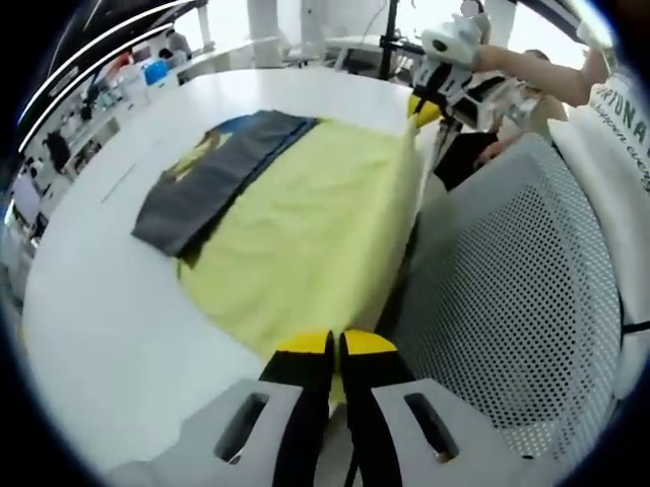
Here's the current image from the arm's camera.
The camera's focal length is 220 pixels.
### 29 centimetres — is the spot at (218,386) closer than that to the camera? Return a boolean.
True

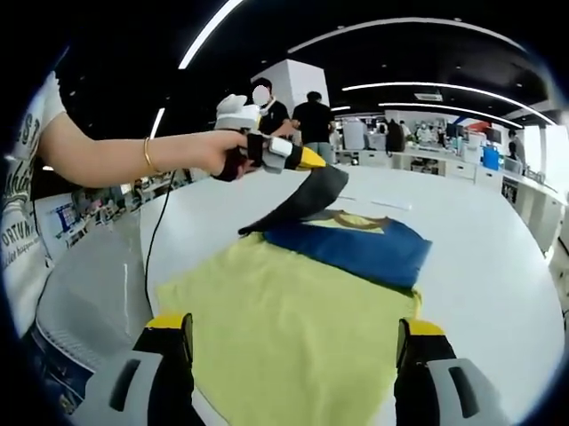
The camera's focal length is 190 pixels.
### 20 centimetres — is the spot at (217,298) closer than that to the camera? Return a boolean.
False

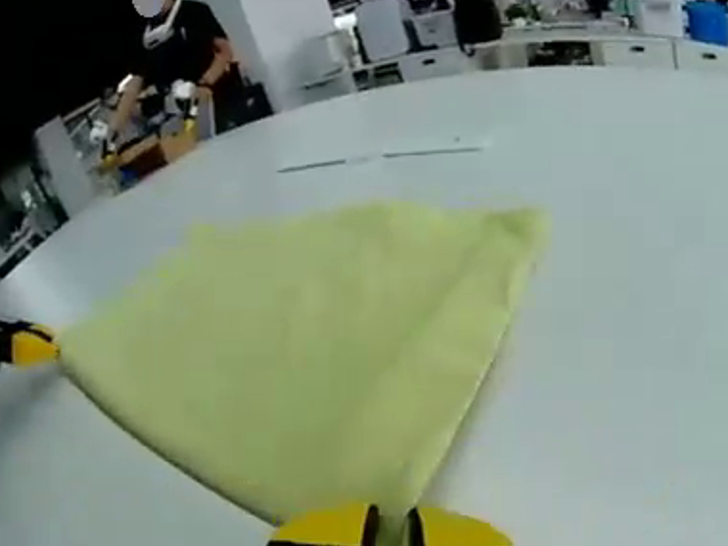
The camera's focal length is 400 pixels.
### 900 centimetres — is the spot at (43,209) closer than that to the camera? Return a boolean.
True

